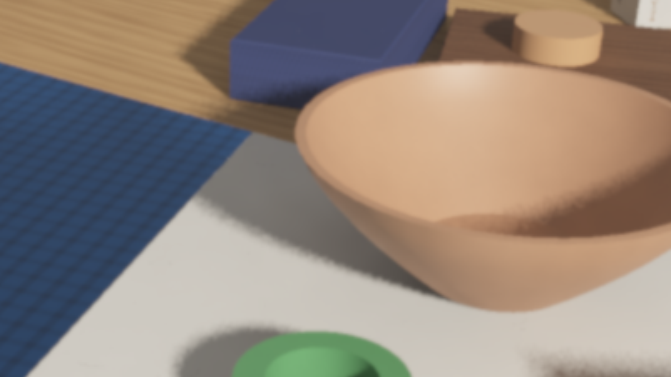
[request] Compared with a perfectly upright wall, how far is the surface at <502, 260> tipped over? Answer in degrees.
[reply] 34
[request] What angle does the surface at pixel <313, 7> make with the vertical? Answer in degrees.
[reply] 90
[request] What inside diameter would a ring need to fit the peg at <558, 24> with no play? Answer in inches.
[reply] 1.6
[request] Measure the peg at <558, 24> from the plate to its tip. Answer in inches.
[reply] 0.5
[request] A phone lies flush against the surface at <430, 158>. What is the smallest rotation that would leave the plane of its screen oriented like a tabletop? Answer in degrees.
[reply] 45
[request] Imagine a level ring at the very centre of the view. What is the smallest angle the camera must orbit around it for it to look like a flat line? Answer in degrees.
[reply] 26
